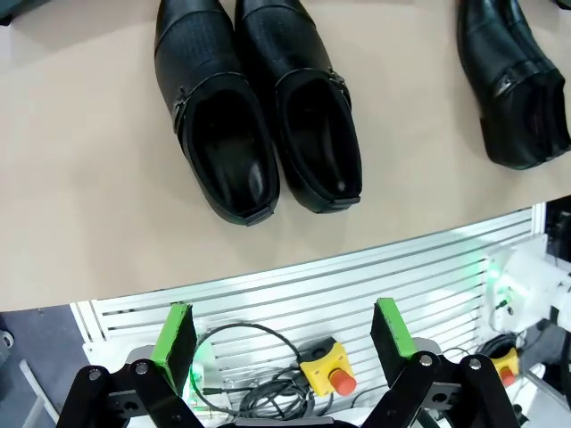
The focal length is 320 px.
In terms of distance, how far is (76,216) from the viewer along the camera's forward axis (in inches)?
12.28

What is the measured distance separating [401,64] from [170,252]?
1.159 feet

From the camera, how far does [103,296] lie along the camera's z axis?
336mm

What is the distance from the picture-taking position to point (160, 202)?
329 millimetres

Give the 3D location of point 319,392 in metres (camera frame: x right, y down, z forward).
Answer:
(0.059, 0.296, 0.496)

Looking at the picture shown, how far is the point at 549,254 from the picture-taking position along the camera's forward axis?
65.3 centimetres

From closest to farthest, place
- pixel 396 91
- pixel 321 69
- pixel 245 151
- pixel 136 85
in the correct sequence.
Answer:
pixel 321 69, pixel 245 151, pixel 136 85, pixel 396 91

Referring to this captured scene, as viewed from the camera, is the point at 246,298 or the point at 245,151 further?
the point at 246,298

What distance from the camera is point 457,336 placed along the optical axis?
2.102ft

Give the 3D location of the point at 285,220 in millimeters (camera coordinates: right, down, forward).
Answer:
(0, 2, 361)

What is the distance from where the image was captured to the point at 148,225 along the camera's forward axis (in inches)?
13.04

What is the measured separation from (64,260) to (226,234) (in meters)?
0.200

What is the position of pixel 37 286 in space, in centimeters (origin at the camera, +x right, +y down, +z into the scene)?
(-30.8, 8.5, 31.5)

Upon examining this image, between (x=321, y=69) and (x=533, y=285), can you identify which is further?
(x=533, y=285)

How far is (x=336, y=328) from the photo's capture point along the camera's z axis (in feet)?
1.829

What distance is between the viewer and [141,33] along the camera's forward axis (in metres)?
0.287

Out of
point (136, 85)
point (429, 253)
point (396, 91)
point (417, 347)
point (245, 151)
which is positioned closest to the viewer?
point (417, 347)

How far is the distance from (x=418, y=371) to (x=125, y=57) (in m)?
0.368

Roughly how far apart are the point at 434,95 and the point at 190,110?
306mm

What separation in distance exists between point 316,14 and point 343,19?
34 mm

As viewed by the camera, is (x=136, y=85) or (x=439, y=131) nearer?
(x=136, y=85)

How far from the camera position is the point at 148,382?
0.268 feet

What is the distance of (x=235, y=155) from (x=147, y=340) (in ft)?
1.272
